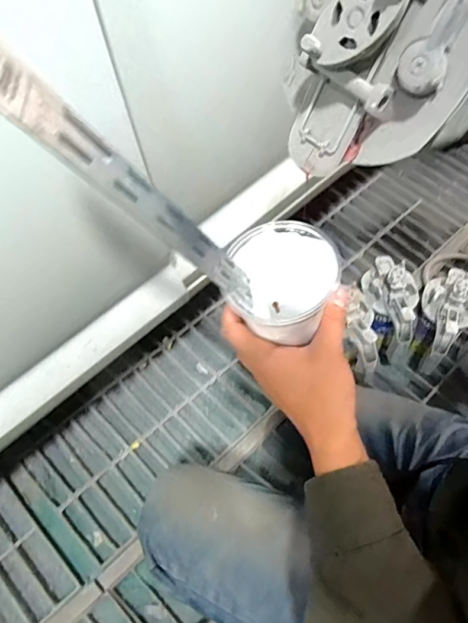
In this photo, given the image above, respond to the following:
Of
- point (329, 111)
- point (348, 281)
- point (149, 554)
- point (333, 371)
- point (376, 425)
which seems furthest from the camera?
point (348, 281)

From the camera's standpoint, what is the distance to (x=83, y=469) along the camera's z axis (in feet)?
2.681

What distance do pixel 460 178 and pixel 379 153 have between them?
1.088 m

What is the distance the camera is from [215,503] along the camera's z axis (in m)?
0.433

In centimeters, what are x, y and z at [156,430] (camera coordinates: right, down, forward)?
(-15.5, 24.7, 85.1)

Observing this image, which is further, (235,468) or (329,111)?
(235,468)

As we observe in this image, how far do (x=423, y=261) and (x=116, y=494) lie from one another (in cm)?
86.5

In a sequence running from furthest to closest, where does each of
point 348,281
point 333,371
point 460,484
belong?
point 348,281
point 460,484
point 333,371

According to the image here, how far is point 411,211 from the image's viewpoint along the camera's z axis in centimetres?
110.2

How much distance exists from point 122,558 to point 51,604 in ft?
0.426

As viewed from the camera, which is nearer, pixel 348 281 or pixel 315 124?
pixel 315 124

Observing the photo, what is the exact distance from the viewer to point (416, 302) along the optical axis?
0.796 meters

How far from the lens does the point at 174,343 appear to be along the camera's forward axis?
3.116 ft

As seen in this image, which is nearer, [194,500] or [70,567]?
[194,500]

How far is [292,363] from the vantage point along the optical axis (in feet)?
1.026

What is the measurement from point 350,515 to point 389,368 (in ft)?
2.274

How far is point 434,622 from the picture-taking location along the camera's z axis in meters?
0.251

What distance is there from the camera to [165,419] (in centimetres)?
86.2

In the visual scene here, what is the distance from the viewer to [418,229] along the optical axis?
108.4cm

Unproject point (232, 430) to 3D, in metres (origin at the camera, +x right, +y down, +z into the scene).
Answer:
(-0.001, 0.249, 0.846)

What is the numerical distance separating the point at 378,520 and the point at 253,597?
0.672 feet

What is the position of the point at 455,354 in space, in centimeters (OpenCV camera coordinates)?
(49.1, 9.8, 88.8)

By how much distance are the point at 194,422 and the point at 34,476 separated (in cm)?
31.4
